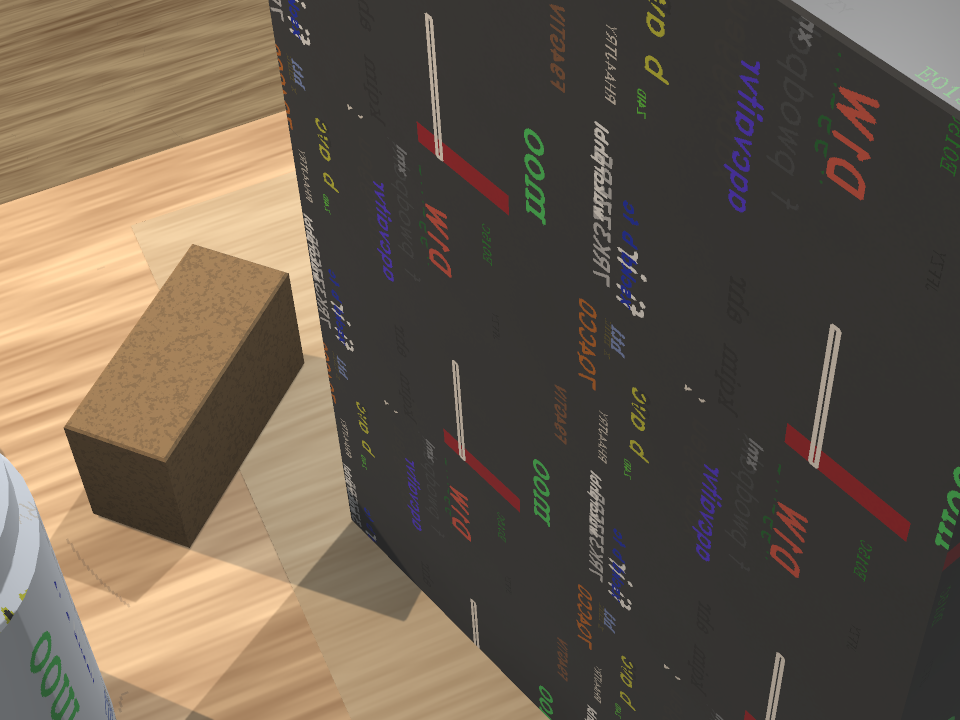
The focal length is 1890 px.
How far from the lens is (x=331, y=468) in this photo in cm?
60.6

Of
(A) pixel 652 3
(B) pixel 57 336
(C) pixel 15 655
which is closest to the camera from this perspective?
(A) pixel 652 3

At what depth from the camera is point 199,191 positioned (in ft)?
2.256

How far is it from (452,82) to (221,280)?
0.230 m

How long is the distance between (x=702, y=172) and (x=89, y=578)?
31.9cm

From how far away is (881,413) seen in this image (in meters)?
0.322

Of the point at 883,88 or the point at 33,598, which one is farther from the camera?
the point at 33,598

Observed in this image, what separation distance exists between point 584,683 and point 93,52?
5.825 ft

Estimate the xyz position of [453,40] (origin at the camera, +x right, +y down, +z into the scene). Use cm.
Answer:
(-0.5, -6.3, 37.1)

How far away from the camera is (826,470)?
347 millimetres

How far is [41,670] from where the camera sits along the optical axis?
18.50 inches

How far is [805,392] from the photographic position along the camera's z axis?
338mm

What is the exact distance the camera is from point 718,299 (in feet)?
1.131

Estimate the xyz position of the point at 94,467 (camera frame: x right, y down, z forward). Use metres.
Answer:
(-0.117, 0.033, 0.574)

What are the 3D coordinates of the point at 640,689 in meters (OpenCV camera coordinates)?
(0.041, 0.083, 0.477)

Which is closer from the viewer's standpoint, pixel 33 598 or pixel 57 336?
pixel 33 598

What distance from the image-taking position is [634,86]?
32.8 centimetres

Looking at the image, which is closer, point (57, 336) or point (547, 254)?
point (547, 254)

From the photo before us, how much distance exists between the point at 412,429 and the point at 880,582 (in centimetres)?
18.0

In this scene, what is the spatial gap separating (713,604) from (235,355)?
21.2cm

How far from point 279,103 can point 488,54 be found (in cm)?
176.2

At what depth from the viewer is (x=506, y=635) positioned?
0.536m

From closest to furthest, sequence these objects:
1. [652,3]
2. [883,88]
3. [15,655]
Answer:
[883,88], [652,3], [15,655]
